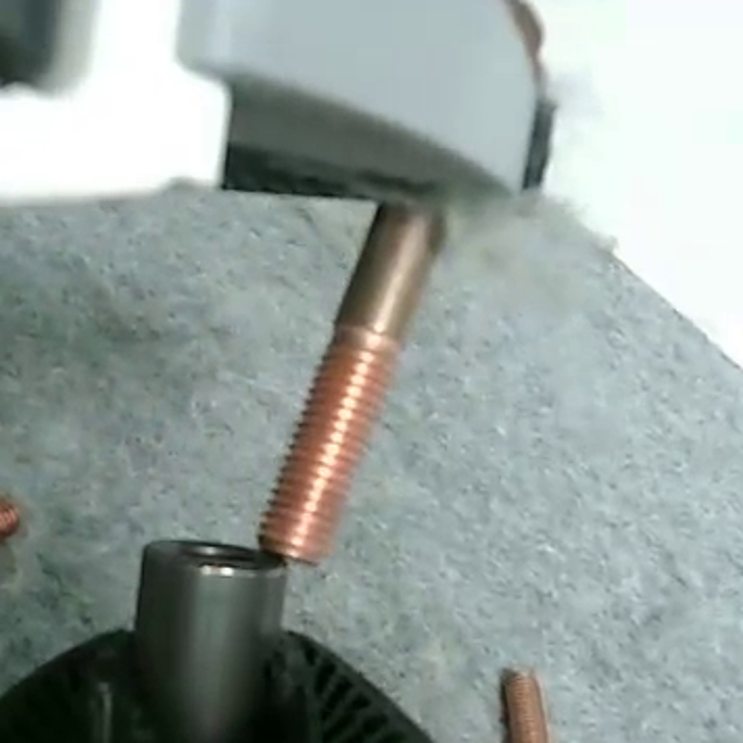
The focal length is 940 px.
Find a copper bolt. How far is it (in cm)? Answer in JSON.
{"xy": [403, 238], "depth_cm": 11.4}
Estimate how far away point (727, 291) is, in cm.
44.2
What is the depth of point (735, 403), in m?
0.415
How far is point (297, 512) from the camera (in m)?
0.115
